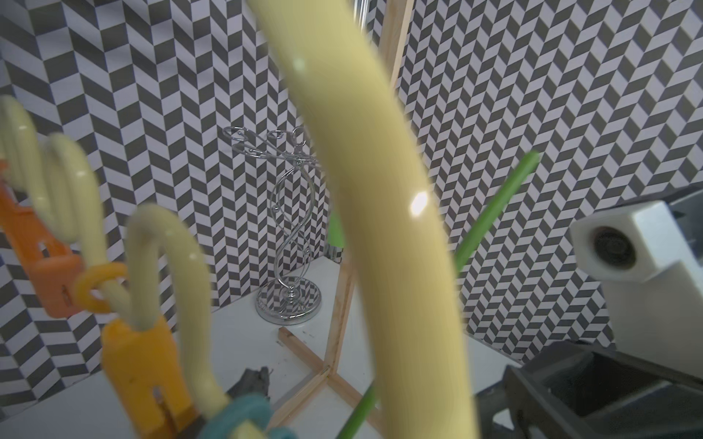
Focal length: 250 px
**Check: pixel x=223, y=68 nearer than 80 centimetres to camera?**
Yes

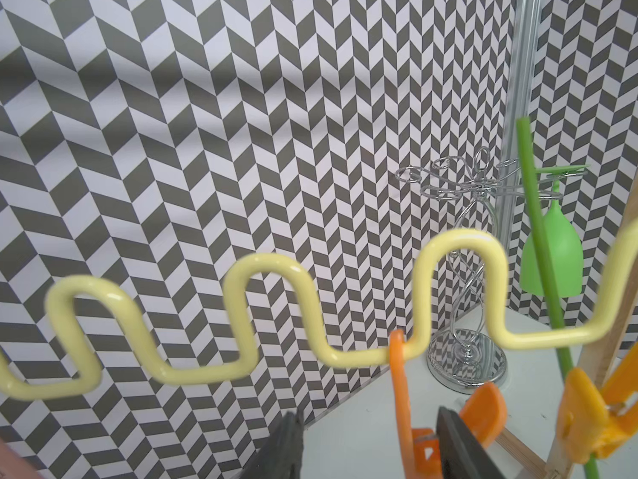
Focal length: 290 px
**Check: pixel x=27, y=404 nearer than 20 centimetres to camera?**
No

